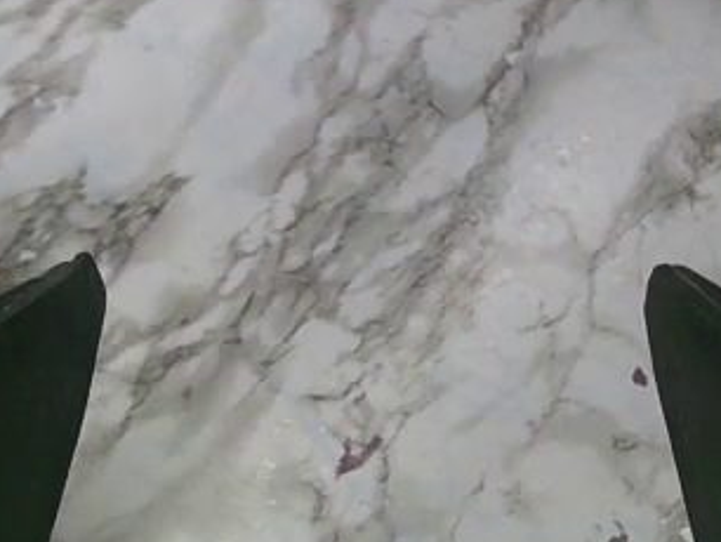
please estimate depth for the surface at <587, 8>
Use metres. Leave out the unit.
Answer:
0.517
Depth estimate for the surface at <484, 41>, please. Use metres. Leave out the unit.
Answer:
0.514
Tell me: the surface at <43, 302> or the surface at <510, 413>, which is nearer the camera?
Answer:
surface at <43, 302>
